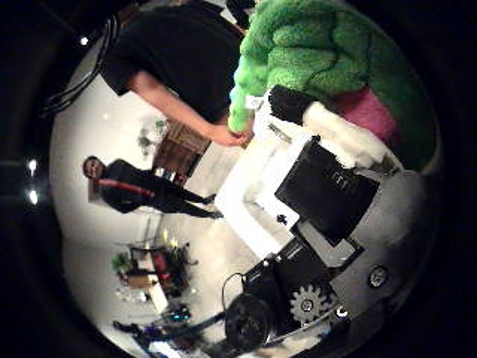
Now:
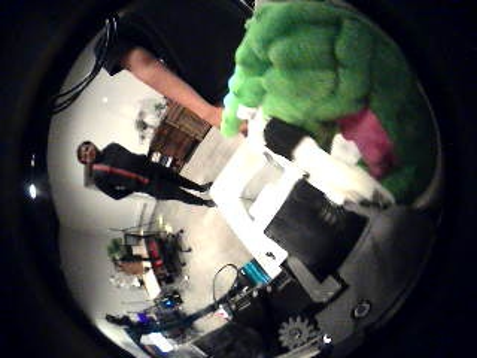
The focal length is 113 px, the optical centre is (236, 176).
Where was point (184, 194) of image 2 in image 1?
[188, 207]
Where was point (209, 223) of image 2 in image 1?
[214, 234]
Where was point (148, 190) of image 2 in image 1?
[154, 203]
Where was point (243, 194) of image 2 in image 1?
[245, 198]
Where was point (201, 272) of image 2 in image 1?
[209, 284]
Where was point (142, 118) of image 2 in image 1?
[144, 135]
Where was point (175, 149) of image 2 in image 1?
[177, 164]
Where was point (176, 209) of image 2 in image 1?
[181, 223]
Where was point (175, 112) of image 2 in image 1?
[176, 128]
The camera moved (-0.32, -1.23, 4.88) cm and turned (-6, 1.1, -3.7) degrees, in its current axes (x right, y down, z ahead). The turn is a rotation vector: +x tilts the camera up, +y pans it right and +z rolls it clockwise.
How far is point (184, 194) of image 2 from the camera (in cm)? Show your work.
Match in image 1: (188, 207)
Lens distortion: small
With the camera's turn undone = (188, 207) rotated by (6, -1.1, 3.7) degrees = (185, 192)
Disparity in y = 192 − 194 = -2 px, too small to triangulate
Depth ≈ 118.6 cm
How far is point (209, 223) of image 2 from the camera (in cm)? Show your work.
Match in image 1: (214, 234)
Lens distortion: too large to triangulate
Depth ≈ 155.8 cm
